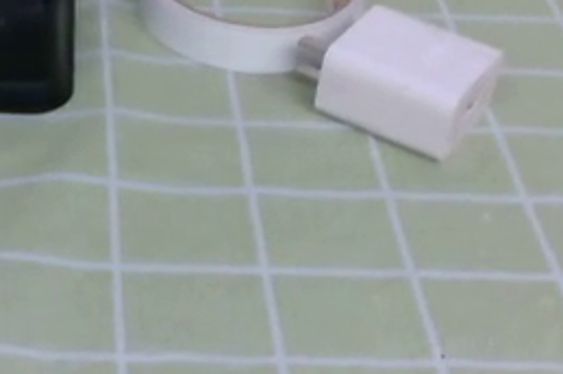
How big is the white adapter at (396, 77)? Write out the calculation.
Physical span ~ 7.0 cm
Opposite edges: (302, 40), (482, 111)
Span in pixels = sqrt((482 - 302)**2 + (111 - 40)**2) = 193 px
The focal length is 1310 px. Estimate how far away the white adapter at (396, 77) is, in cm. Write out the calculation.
Distance from the camera = focal length * physical span / span in pixels = 1310 * 7.0 / 193 = 47.5 cm
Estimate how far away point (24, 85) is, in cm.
46.8
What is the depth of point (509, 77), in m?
0.52
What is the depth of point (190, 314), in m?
0.40
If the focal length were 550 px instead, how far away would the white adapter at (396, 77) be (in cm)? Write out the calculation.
Distance from the camera = focal length * physical span / span in pixels = 550 * 7.0 / 193 = 19.9 cm
